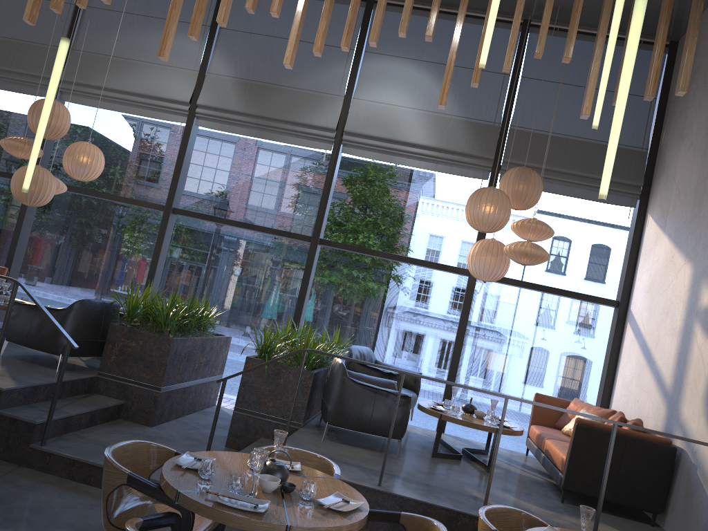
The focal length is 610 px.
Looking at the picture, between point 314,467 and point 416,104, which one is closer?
point 314,467

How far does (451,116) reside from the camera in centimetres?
790

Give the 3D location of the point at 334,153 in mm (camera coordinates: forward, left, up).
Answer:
(8036, 249, 1463)

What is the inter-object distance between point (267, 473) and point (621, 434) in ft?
10.9

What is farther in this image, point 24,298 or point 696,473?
point 24,298

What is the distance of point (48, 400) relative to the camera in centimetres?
550

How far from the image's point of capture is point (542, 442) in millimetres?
6334

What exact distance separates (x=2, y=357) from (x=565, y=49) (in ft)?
19.4

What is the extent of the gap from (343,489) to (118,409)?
11.4 feet

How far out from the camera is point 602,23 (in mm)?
4986

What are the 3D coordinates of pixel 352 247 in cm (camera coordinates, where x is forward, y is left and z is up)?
(793, 2, 24)

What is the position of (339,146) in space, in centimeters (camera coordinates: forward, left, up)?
(804, 19, 156)

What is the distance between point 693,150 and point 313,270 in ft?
14.9

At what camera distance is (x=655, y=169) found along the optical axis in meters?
7.49

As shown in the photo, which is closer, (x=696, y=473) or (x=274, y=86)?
(x=696, y=473)

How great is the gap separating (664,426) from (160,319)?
4919mm

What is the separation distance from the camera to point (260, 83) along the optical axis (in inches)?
326

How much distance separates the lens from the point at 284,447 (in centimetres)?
411

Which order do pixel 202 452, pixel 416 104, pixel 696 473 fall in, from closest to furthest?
pixel 202 452
pixel 696 473
pixel 416 104

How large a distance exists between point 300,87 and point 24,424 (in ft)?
17.4

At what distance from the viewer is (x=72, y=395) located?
585 centimetres

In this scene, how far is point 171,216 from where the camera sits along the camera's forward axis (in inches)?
327

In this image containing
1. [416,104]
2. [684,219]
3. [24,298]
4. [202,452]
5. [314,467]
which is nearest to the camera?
[202,452]
